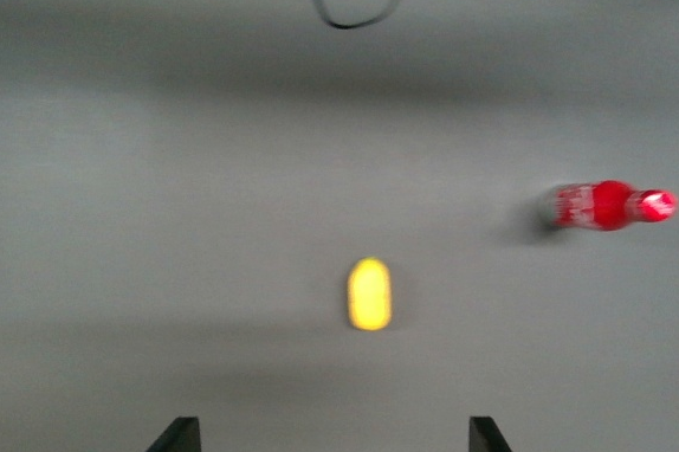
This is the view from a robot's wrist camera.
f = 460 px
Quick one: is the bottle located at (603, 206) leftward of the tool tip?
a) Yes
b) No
b
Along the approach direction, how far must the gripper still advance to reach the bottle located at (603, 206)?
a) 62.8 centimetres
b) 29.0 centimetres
b
